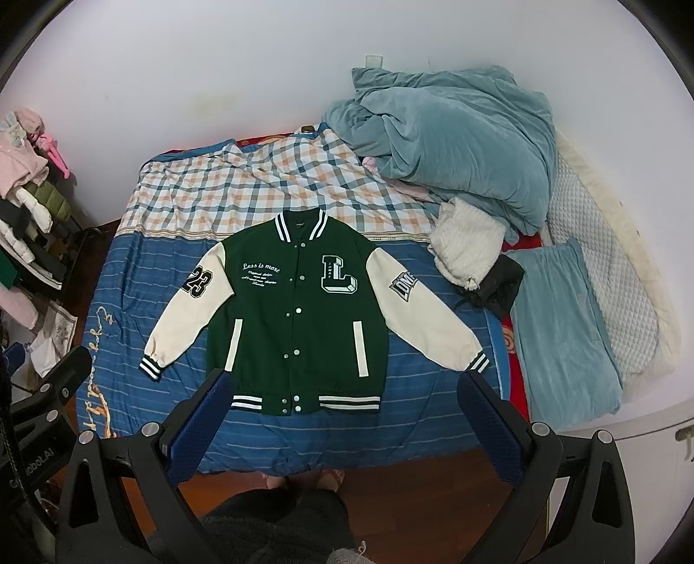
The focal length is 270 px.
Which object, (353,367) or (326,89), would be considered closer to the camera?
(353,367)

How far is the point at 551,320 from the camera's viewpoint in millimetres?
673

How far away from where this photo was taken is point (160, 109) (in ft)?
2.769

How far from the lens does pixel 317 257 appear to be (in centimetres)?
81.5

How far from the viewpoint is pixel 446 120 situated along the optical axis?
0.673m

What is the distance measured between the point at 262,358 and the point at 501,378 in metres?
0.665

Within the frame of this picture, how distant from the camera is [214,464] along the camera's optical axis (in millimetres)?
541

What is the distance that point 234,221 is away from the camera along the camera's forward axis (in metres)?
0.871

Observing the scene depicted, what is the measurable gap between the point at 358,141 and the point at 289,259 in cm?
54.8

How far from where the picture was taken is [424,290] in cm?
78.8

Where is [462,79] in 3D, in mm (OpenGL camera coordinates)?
(471, 876, -750)

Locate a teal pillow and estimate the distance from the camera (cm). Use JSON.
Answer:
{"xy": [564, 330], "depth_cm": 64.4}

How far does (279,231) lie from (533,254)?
2.996ft

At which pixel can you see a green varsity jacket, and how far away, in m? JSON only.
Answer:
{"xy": [299, 313], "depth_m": 0.725}

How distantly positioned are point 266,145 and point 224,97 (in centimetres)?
36.1

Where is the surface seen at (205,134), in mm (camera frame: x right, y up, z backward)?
(-739, 831, -1069)

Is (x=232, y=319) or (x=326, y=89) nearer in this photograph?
(x=232, y=319)

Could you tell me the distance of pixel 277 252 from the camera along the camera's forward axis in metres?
0.812
